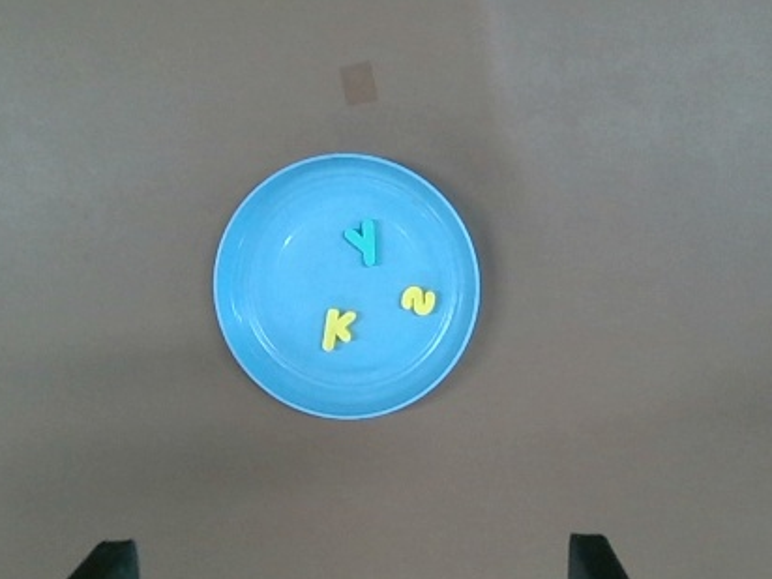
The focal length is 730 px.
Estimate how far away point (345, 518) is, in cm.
58.2
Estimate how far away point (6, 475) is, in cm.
59.0
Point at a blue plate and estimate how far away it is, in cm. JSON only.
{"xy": [268, 325], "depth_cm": 56.1}
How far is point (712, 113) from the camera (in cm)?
53.8
